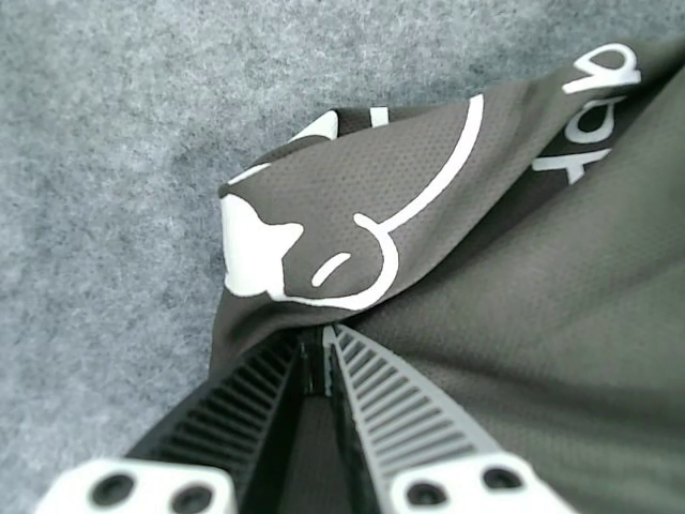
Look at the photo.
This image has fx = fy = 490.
camera-to-point (642, 416) distance (mm) ... 135
point (36, 409) distance to camera (mm) ... 136
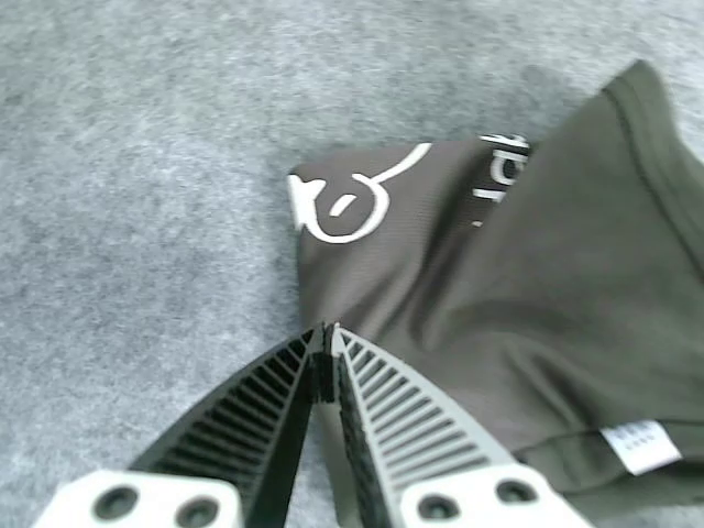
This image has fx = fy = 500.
camera-to-point (468, 88) distance (mm) ... 230
point (483, 149) distance to camera (mm) ... 197
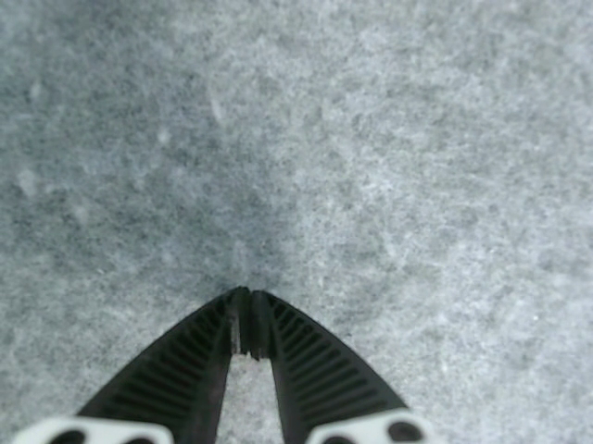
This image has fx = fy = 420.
camera-to-point (490, 80) distance (mm) ... 113
point (186, 264) distance to camera (mm) ... 124
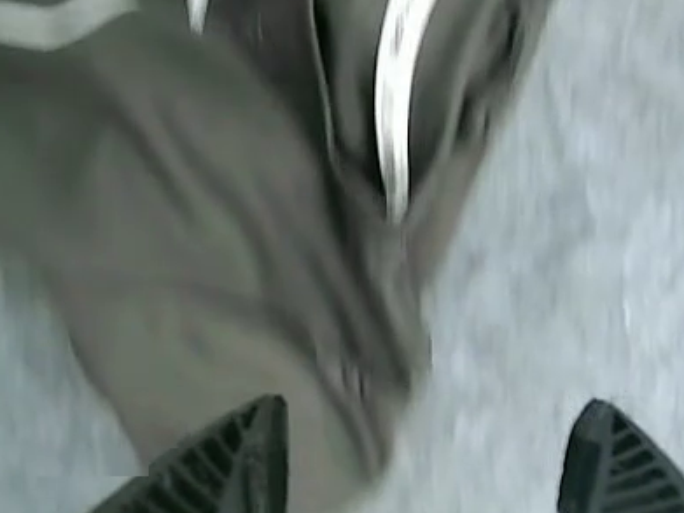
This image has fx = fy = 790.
camera-to-point (541, 270) distance (mm) ... 258
point (452, 245) distance to camera (mm) ... 260
